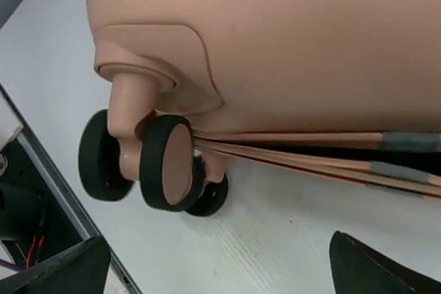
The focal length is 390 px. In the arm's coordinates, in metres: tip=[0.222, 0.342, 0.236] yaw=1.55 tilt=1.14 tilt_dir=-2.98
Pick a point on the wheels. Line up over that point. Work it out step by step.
Wheels: pixel (163, 161)
Going straight down, the gripper lands at: (314, 264)
Offset right in the image ≈ -0.046 m
Offset up in the image ≈ 0.048 m
Image right, in the arm's axes = (cos(yaw), sin(yaw)) = (cos(1.55), sin(1.55)) = (0.021, 1.000)
Image up, in the arm's axes = (-sin(yaw), cos(yaw)) = (-1.000, 0.021)
Move = offset right * image right + offset up * image up = -0.046 * (0.021, 1.000) + 0.048 * (-1.000, 0.021) = (-0.049, -0.045) m
Target = tip + move = (0.222, 0.342) + (-0.049, -0.045) = (0.173, 0.297) m
Distance to move = sqrt((-0.049)^2 + (-0.045)^2) = 0.067 m
Lined up to begin with (within 0.02 m)? 0.067 >= 0.02, so no
